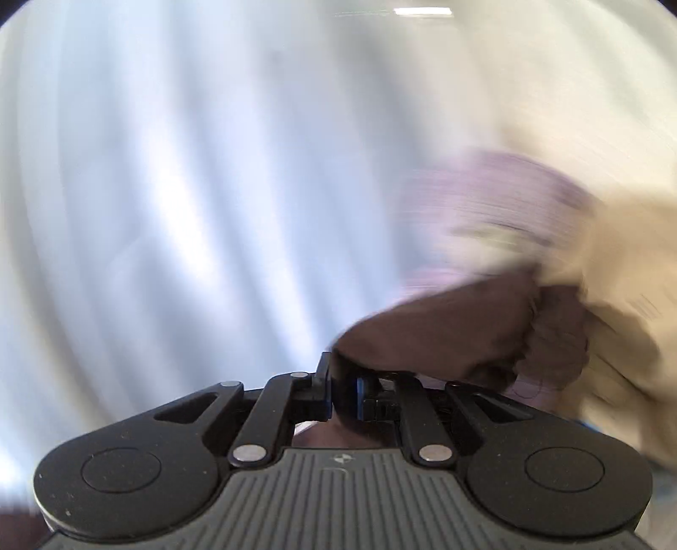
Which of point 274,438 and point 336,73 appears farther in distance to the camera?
point 336,73

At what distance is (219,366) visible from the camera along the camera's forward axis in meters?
0.41

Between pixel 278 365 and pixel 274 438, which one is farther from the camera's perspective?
pixel 278 365

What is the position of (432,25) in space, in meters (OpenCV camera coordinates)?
(0.136, -0.401, 0.358)

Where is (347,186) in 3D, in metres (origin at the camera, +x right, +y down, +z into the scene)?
(0.003, -0.125, 0.401)

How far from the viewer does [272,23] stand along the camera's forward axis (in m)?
0.33

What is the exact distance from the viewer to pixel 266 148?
371 millimetres

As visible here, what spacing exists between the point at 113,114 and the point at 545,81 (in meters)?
0.57

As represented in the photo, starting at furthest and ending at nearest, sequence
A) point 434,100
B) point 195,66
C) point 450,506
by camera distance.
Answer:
point 434,100
point 195,66
point 450,506

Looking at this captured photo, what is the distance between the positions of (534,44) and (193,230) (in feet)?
1.65

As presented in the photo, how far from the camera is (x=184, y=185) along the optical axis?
14.04 inches

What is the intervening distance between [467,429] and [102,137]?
493mm

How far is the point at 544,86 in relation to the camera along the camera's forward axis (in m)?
0.28

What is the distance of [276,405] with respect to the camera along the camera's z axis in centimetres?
7.5

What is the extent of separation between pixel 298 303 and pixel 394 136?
0.866 feet

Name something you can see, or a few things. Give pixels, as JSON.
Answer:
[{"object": "beige plush toy", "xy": [626, 271]}, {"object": "purple plush toy", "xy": [507, 199]}]

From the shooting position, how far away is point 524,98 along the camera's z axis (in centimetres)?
31.1

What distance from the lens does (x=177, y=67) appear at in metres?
0.31
